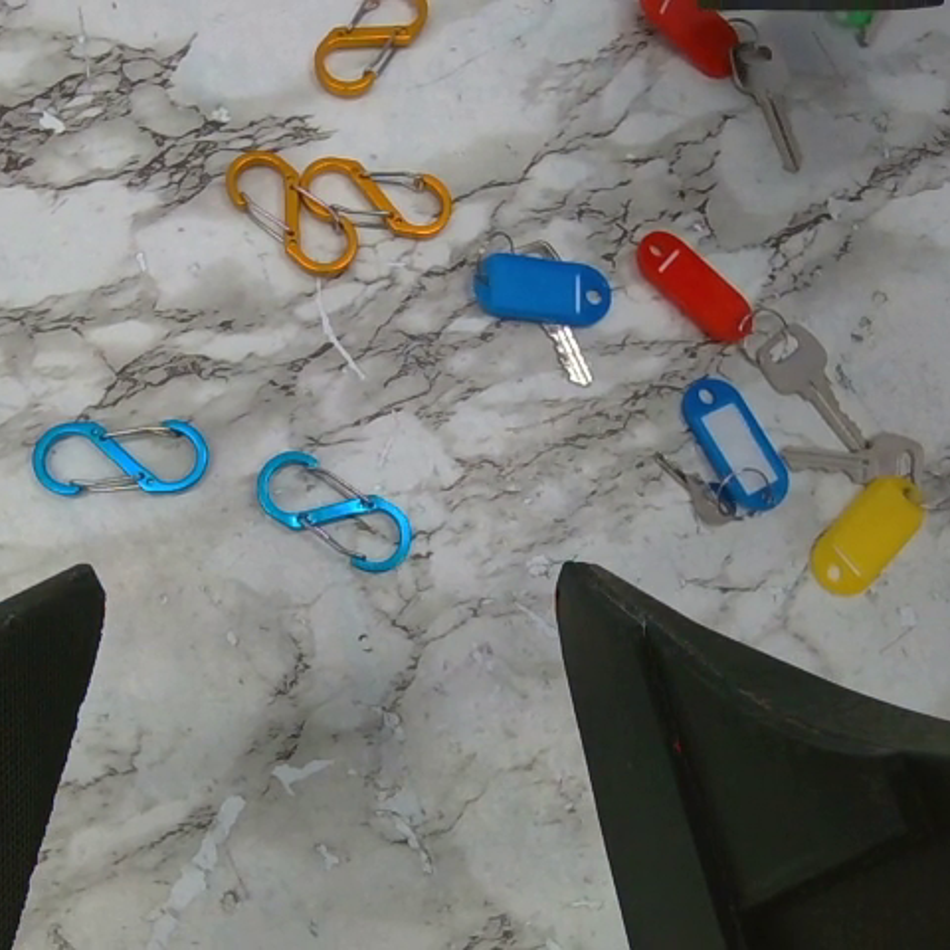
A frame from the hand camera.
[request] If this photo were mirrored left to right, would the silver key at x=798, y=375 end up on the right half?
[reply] No.
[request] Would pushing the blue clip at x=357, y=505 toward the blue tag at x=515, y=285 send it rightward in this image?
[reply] Yes.
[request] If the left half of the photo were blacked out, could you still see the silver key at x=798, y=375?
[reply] Yes.
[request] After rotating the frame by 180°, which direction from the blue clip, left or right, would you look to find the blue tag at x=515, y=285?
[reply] Left.
